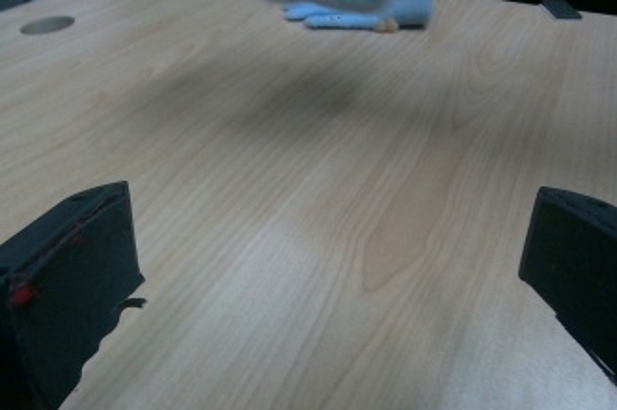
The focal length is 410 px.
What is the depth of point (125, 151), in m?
0.23
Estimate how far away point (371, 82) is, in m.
0.28
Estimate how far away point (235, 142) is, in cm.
23.4
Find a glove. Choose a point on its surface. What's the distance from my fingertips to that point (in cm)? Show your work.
Where the fingertips would meet: at (325, 213), depth ~ 11.4 cm
Glove: at (407, 13), depth ~ 34.4 cm
Forward = object depth - fingertip depth = 34.4 - 11.4 = 23.0 cm
Right of the fingertips ~ 9.0 cm
Down from the fingertips ~ -15.5 cm
Straight-line distance = sqrt(forward**2 + right**2 + down**2) = sqrt(23.0**2 + 9.0**2 + (-15.5)**2) = 29.2 cm
